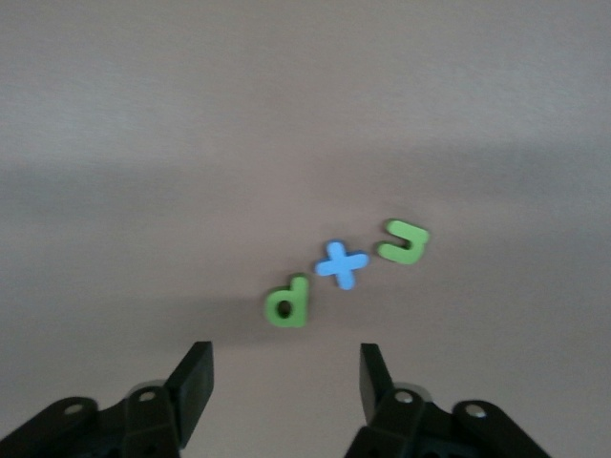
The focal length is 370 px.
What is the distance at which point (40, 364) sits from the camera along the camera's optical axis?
9.16 inches

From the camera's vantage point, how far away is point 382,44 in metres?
0.196

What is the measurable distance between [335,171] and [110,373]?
0.191 metres

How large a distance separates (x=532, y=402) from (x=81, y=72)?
1.112 feet

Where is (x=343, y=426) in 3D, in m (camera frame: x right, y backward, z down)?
(0.023, -0.247, 0.130)

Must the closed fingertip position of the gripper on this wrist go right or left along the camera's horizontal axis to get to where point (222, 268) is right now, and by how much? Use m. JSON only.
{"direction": "left", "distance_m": 0.041}

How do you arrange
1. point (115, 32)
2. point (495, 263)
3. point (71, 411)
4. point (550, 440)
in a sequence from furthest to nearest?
point (550, 440)
point (495, 263)
point (115, 32)
point (71, 411)

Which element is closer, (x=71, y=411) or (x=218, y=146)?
(x=71, y=411)

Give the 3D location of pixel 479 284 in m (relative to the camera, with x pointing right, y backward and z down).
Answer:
(0.105, -0.226, 0.032)

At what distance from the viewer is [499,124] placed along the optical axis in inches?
8.09

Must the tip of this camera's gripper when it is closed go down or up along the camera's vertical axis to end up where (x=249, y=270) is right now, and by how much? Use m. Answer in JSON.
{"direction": "up", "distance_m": 0.040}

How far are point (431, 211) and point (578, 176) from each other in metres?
0.087

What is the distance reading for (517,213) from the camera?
216 mm

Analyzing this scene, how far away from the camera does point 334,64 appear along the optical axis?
19.8 centimetres

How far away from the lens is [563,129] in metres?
0.206

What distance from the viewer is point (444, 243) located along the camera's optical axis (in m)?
0.220

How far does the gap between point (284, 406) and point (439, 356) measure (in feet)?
0.347

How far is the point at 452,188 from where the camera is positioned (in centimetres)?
21.3

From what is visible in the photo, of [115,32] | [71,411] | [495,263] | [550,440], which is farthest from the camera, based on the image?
[550,440]

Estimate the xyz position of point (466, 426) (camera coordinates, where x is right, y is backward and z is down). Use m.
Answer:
(0.042, -0.099, 0.052)

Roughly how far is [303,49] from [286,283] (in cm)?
13.2

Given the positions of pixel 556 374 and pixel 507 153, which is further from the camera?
pixel 556 374

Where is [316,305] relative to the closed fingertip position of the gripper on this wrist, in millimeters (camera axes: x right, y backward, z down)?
(15, -63, -18)

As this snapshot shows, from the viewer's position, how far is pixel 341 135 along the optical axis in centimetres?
20.6

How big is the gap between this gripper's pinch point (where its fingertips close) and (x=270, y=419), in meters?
0.102

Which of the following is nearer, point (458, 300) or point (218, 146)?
point (218, 146)

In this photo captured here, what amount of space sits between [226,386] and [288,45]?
8.20 inches
